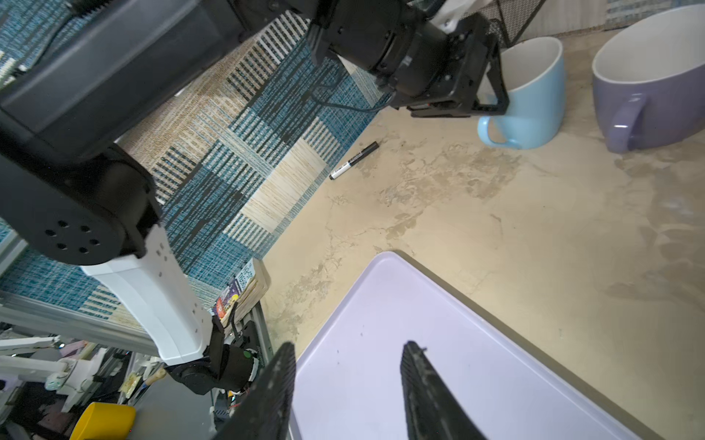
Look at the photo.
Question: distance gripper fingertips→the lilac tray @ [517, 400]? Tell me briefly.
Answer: Looks like 22.4 cm.

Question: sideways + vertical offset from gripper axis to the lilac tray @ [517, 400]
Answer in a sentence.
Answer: To line the gripper up with the lilac tray @ [517, 400] in its own frame, it should move 15.3 cm to the right and 15.0 cm down.

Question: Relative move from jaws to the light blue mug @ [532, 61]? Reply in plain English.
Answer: Roughly 23.5 cm to the right, 11.1 cm up and 29.5 cm forward.

